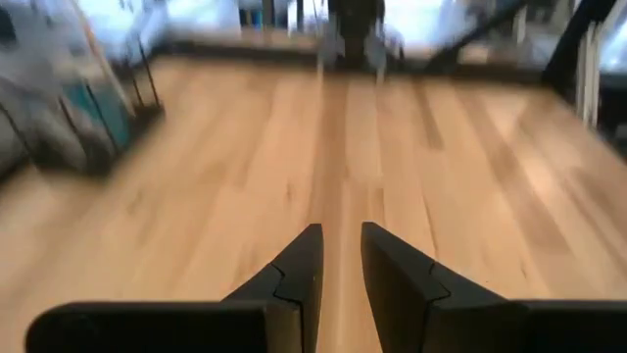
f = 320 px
- What depth would a depth sensor at the camera report for pixel <389, 213>?
- about 0.321 m
- Tell which is farther away: pixel <169, 185> or pixel <576, 154>.
- pixel <576, 154>
- What depth would a depth sensor at the camera report for pixel <397, 158>?
- about 0.389 m
